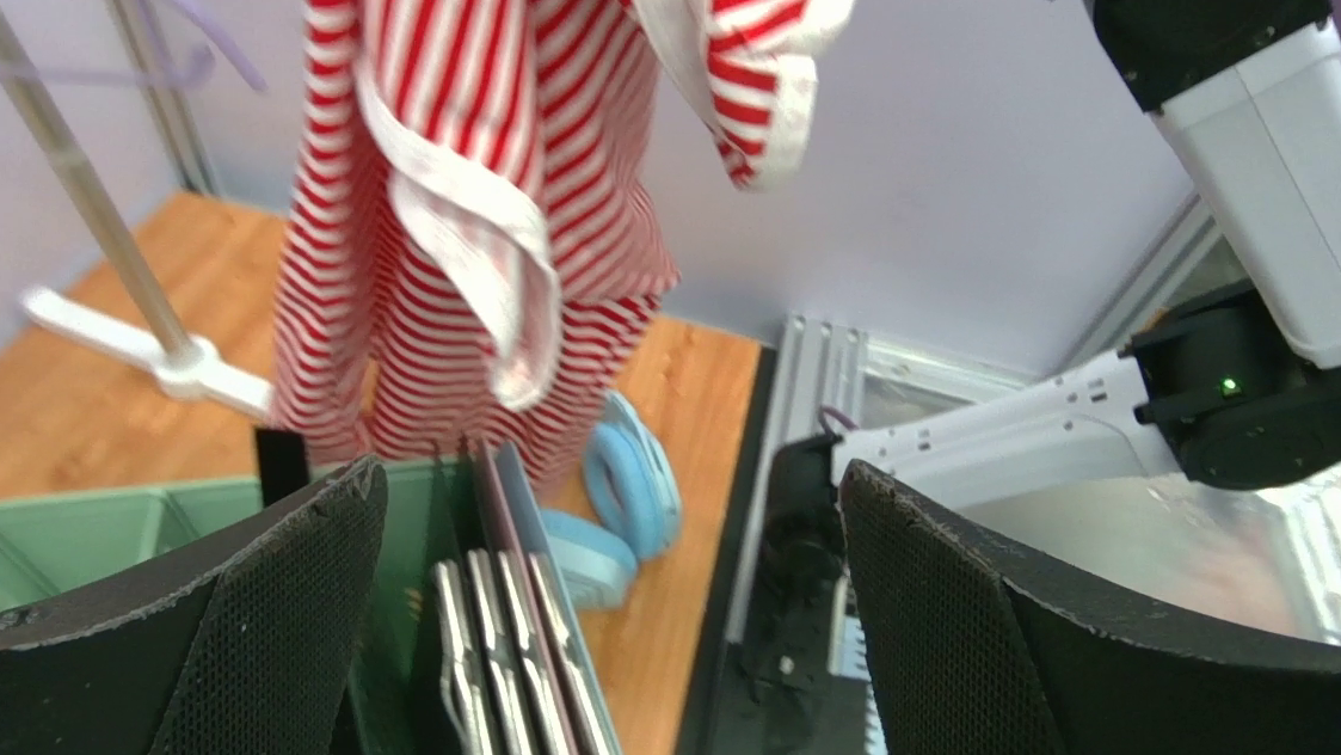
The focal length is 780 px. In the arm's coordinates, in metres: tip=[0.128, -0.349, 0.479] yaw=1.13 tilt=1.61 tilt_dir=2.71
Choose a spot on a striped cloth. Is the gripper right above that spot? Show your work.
Striped cloth: at (459, 90)
Spot straight below the gripper: (582, 750)
Error right in the picture ≈ -0.048 m
Error up in the picture ≈ 0.133 m
Picture right, in the arm's axes = (cos(yaw), sin(yaw)) = (cos(1.13), sin(1.13)) = (0.427, 0.904)
Picture up, in the arm's axes = (-sin(yaw), cos(yaw)) = (-0.904, 0.427)
Move = error right × picture right + error up × picture up = -0.048 × (0.427, 0.904) + 0.133 × (-0.904, 0.427) = (-0.141, 0.013) m
Target = tip + move = (0.128, -0.349) + (-0.141, 0.013) = (-0.013, -0.336) m
Length of the move = √((-0.141)² + 0.013²) = 0.142 m
Lined up (within 0.02 m)? 0.142 ≥ 0.02, so no
